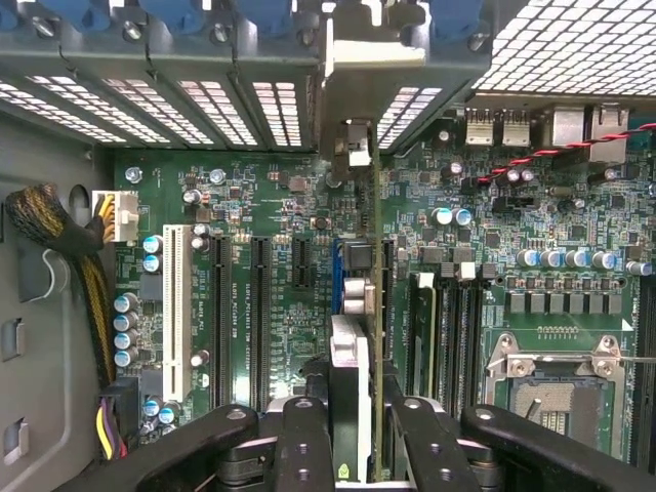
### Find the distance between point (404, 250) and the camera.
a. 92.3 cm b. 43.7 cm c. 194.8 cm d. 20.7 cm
d

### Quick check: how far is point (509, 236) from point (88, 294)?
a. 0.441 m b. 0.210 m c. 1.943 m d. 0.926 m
b

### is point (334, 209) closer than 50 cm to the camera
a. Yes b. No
a

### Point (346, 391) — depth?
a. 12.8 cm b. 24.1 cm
a

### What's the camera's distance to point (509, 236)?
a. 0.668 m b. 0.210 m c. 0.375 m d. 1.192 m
b

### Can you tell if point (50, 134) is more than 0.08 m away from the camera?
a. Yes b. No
a

